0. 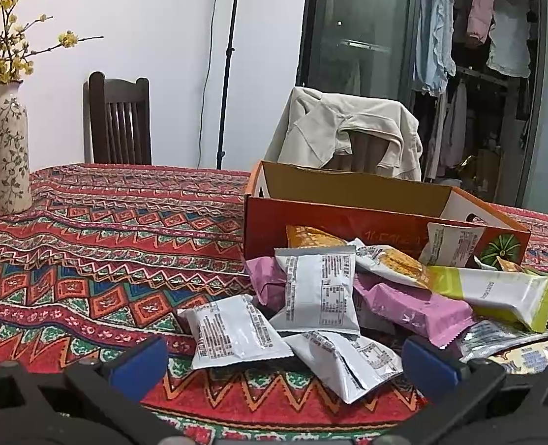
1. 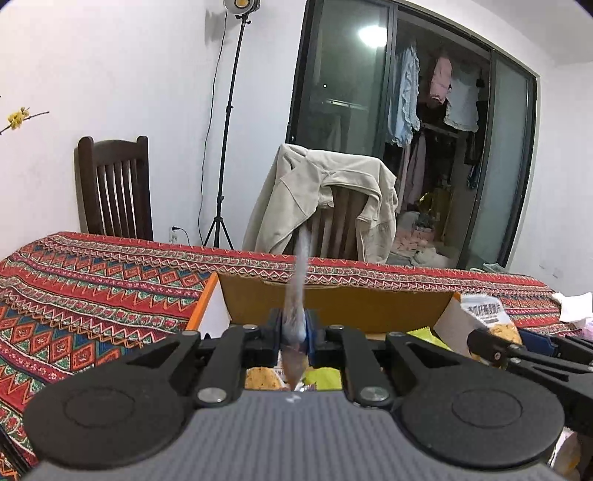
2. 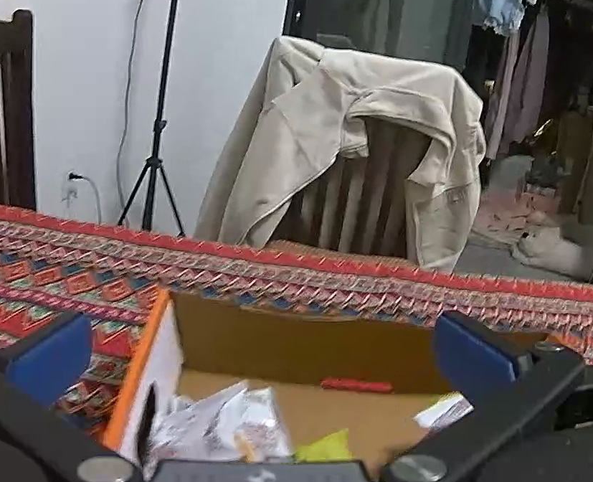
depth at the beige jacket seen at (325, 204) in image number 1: 108.1 cm.
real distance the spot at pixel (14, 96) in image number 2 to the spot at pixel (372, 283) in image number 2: 82.3 cm.
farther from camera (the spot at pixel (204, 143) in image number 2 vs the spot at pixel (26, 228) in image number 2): The spot at pixel (204, 143) in image number 2.
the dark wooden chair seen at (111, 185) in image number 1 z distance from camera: 71.1 cm.
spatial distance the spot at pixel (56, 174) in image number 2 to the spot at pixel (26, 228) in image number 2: 82.7 cm.
